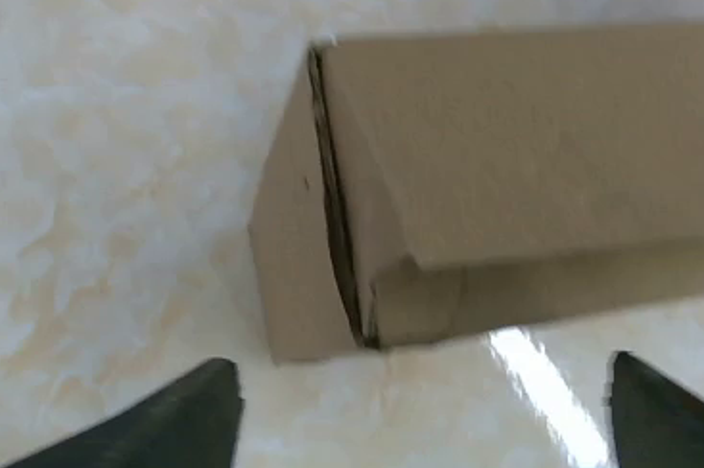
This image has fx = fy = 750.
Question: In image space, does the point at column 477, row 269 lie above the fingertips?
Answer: Yes.

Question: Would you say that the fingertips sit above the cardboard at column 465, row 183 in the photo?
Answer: No.

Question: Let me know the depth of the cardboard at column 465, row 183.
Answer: Roughly 0.143 m.

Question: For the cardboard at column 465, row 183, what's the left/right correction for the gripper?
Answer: 0.008 m to the right.

